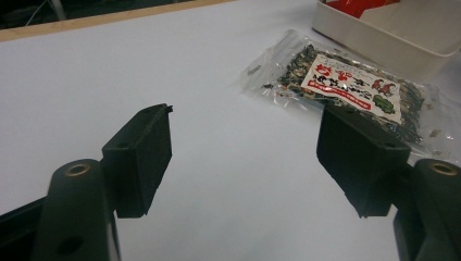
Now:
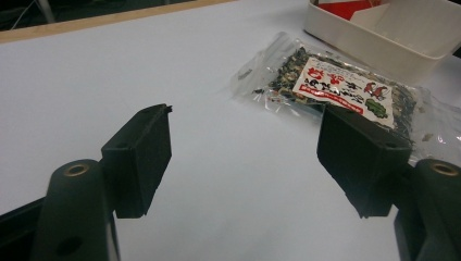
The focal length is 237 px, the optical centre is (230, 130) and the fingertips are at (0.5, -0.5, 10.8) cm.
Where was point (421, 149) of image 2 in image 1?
[428, 144]
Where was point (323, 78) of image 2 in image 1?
[331, 75]
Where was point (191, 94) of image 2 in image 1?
[200, 89]
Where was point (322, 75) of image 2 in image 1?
[330, 72]
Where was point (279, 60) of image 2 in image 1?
[288, 56]
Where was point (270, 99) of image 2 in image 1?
[278, 94]
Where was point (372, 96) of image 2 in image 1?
[380, 92]
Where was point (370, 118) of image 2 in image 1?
[377, 114]
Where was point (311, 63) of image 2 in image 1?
[319, 60]
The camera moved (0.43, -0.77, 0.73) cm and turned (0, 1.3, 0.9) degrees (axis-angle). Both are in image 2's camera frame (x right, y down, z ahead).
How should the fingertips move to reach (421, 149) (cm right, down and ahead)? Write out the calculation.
In image 1: (428, 144)
Lens distortion: small
Corrected for the turn = (428, 144) rotated by (0, -1.3, -0.9) degrees = (419, 141)
Shift in y = 141 - 149 = -8 px, too small to triangulate
Depth by eye: about 25.4 cm
Right of the camera: about 20.7 cm
Down from the camera: about 2.0 cm
From the fingertips = (right, down, depth) - fingertips = (20.7, 2.0, 25.4) - (0.5, -0.5, 10.8) = (20.2, 2.5, 14.6) cm
Between the fingers? no
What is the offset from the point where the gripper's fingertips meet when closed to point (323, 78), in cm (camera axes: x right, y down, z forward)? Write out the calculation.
In image 1: (331, 75)
Lens distortion: small
Corrected for the turn = (331, 75) rotated by (0, -1.3, -0.9) degrees = (324, 74)
Shift in y = 74 - 78 = -4 px, too small to triangulate
Depth by eye: about 30.9 cm
Right of the camera = (x - centre x) * depth / focal length = (323 - 230) * 30.9 / 237 = 12.1 cm
Down from the camera = (y - centre y) * depth / focal length = (78 - 130) * 30.9 / 237 = -6.8 cm
From the fingertips = (right, down, depth) - fingertips = (12.1, -6.8, 30.9) - (0.5, -0.5, 10.8) = (11.6, -6.3, 20.1) cm
Between the fingers? no
